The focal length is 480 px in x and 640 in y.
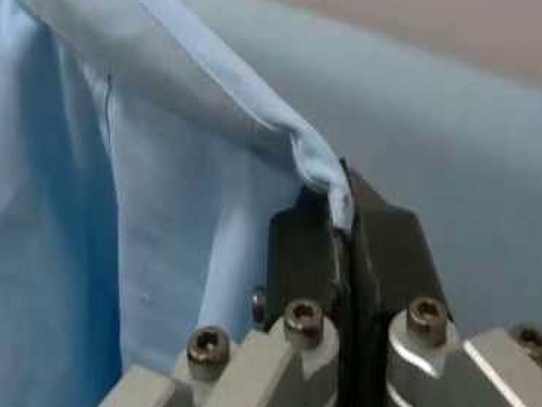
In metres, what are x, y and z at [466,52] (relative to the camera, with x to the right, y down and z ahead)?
(0.250, -0.145, 0.602)

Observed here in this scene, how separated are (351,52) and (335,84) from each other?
3.9cm

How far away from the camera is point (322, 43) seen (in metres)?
0.641

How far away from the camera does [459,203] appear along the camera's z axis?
55.4 centimetres

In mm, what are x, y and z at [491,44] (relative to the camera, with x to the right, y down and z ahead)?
(274, -148, 582)

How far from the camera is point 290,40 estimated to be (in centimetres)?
65.9

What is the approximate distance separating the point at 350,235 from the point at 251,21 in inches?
24.27

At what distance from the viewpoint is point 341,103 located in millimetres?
615

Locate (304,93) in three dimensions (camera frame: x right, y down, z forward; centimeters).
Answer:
(4.6, -11.2, 64.5)

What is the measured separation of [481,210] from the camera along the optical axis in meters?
0.541

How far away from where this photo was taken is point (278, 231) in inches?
4.36

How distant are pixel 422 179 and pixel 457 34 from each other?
0.502ft

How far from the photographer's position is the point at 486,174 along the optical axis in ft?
1.730

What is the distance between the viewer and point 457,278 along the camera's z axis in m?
0.582

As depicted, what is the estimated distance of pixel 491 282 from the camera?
556mm

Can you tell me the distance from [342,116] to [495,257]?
0.740 ft
